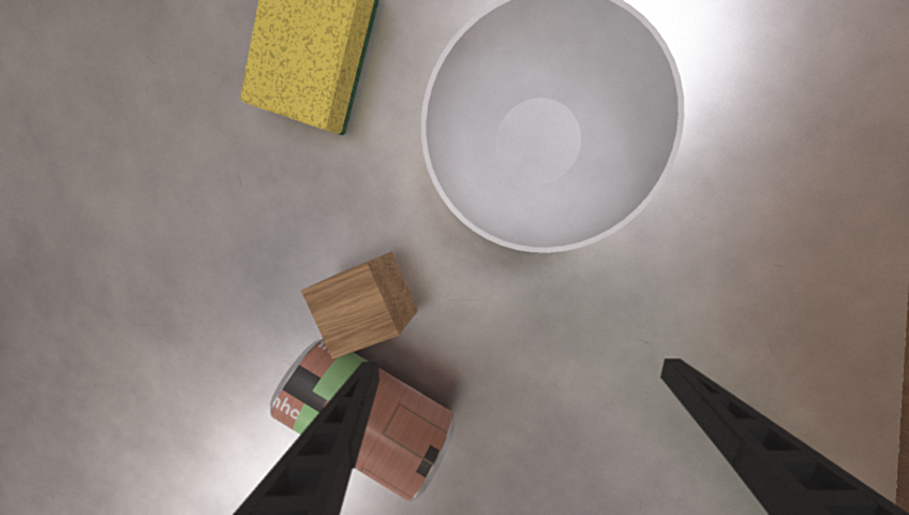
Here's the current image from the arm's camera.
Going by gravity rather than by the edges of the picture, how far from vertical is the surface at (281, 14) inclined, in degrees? 90°
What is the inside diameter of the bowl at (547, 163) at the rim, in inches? 5.2 in
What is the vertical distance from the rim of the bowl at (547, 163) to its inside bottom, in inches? 2.5 in
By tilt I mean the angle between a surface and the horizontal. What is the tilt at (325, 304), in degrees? 0°
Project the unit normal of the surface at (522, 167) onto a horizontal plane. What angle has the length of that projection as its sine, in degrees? 0°
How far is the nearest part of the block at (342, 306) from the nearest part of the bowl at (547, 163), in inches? 2.6 in
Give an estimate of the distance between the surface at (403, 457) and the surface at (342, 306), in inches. 4.2 in
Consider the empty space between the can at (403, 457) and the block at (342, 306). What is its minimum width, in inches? 0.2 in
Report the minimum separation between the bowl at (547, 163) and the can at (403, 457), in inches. 5.3 in
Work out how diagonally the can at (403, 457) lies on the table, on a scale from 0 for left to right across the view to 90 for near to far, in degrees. 29°
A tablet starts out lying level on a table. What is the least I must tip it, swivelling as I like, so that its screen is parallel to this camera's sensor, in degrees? 13°
